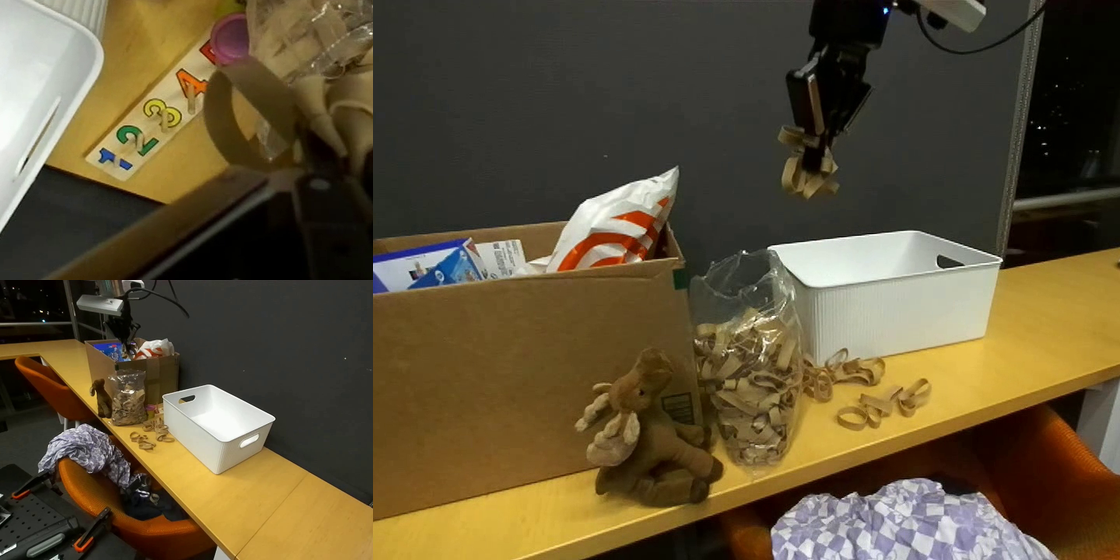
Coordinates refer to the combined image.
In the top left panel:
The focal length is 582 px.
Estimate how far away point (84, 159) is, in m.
0.624
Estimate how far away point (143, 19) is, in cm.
53.8
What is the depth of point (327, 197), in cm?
11.9
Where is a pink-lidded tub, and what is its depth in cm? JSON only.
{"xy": [231, 38], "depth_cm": 49.7}
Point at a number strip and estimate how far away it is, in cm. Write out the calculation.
Pixel: (160, 111)
Endpoints: (145, 94), (183, 128)
Size in the image = √((183 − 145)² + (128 − 94)²) = 51 px
True size ≈ 5.4 cm
Depth = focal length × true size ÷ size in the image = 582 × 5.4 ÷ 51 = 61.6 cm
